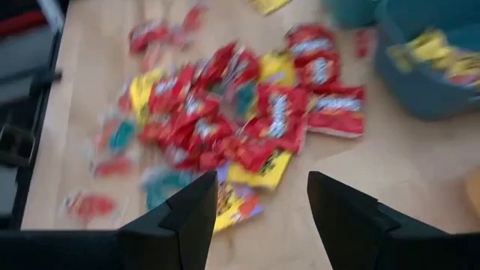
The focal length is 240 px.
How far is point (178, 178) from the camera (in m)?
0.282
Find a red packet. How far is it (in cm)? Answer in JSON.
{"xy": [335, 115], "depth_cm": 29.2}
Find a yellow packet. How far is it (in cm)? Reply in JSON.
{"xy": [265, 179], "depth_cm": 26.0}
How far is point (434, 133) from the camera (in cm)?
27.3
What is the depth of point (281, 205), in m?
0.263
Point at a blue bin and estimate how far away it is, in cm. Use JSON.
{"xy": [433, 98], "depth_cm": 23.7}
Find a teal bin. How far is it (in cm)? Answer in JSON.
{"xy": [352, 12], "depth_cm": 34.2}
